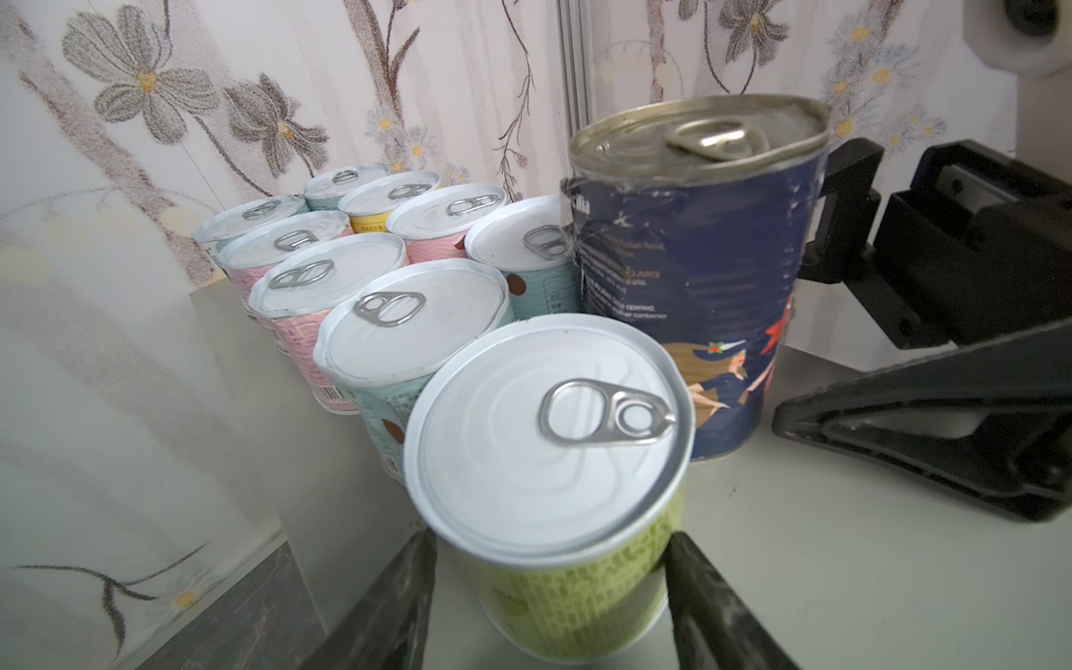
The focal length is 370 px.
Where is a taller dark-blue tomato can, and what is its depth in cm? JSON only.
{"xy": [690, 191], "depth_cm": 8.5}
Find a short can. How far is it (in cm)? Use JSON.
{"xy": [549, 440], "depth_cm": 8.7}
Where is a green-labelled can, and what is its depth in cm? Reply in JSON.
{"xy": [392, 333], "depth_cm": 14.1}
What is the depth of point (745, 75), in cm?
55.2
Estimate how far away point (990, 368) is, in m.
0.094
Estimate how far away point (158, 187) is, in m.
0.381
